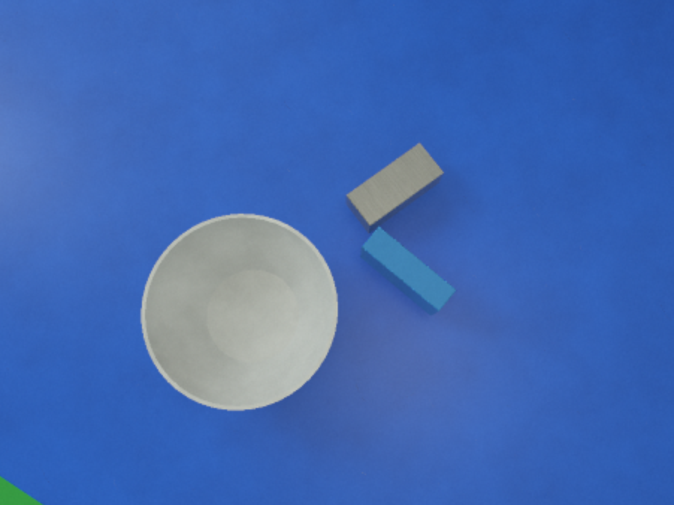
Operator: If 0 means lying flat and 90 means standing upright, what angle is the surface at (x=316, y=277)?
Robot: 63°
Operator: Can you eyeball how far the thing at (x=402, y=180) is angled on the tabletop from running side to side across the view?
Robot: 36°
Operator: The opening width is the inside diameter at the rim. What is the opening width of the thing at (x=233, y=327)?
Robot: 16.7 cm
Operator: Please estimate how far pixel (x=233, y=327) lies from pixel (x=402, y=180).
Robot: 22.3 cm
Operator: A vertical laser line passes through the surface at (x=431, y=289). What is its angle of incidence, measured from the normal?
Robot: 1°
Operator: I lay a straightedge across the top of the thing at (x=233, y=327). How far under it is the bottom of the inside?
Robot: 6.3 cm
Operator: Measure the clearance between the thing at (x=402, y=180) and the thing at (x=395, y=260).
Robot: 0.9 cm
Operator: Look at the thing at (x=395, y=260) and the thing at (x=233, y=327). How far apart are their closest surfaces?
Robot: 4.1 cm
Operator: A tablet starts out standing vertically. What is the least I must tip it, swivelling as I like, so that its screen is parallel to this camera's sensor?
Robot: 78°
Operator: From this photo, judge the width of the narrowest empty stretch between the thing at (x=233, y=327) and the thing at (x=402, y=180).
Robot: 6.6 cm
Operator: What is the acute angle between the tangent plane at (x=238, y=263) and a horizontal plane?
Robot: 49°
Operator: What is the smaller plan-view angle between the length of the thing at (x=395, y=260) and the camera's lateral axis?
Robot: 41°
